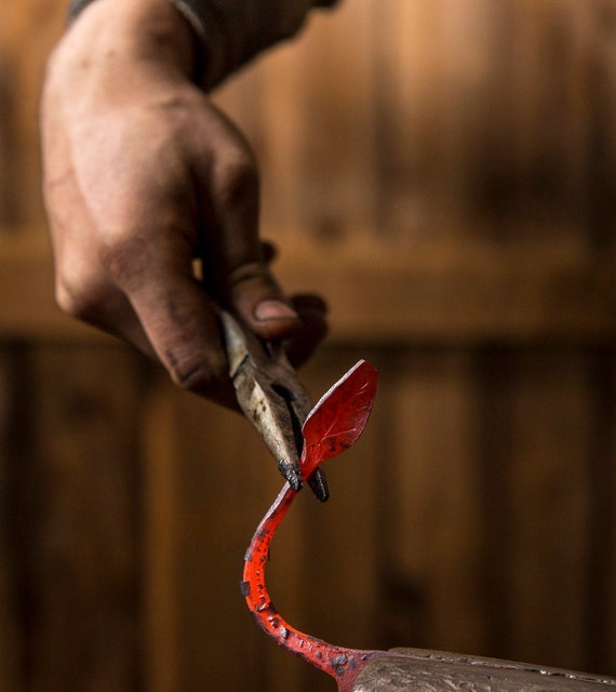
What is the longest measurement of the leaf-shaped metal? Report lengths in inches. Approximately 1.9 inches
